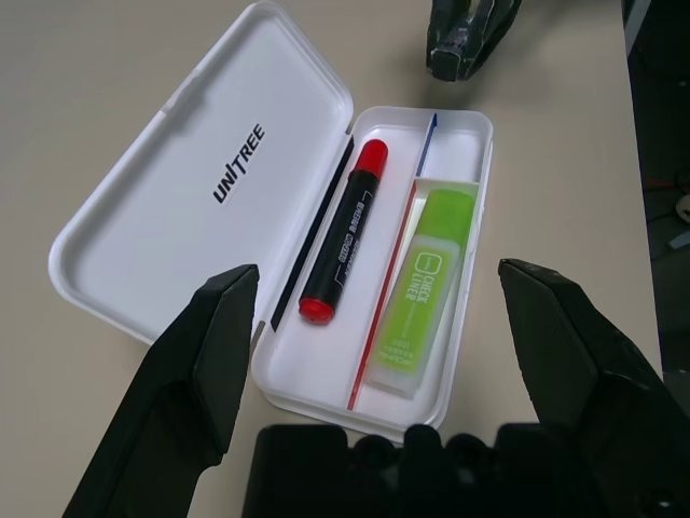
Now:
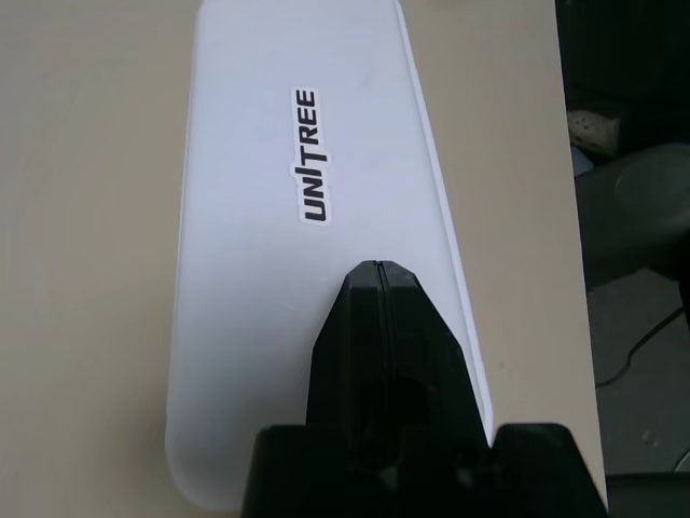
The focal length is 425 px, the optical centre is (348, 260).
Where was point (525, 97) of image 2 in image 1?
[585, 192]
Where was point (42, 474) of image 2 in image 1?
[241, 428]
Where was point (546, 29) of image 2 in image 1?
[604, 140]
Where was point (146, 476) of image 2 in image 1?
hidden
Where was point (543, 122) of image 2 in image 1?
[601, 210]
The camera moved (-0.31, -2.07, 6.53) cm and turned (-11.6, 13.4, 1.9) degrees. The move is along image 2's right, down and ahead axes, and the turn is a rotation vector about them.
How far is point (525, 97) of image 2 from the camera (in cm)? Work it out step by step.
Match in image 1: (585, 192)
Lens distortion: small
Without the rotation = (585, 192) rotated by (11.6, -13.4, -1.9) degrees = (473, 104)
Shift in x = 473 - 525 = -52 px
Pixels from centre = 473 - 348 = 125 px
Depth = (focal length × move right - pixels from centre × move ahead) / shift = (425 × (-0.31) - 125 × 6.53) / (-52) = (-131.75 - 816.25) / (-52) = -948 / (-52) = 18.2 cm
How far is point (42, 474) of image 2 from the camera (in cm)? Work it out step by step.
Match in image 1: (241, 428)
Lens distortion: small
Without the rotation = (241, 428) rotated by (11.6, -13.4, -1.9) degrees = (141, 350)
Shift in y = 350 - 474 = -124 px
Pixels from centre = 350 - 260 = 90 px
Depth = (focal length × move down - pixels from centre × move ahead) / shift = (425 × (-2.07) - 90 × 6.53) / (-124) = (-879.75 - 587.7) / (-124) = -1467.45 / (-124) = 11.8 cm
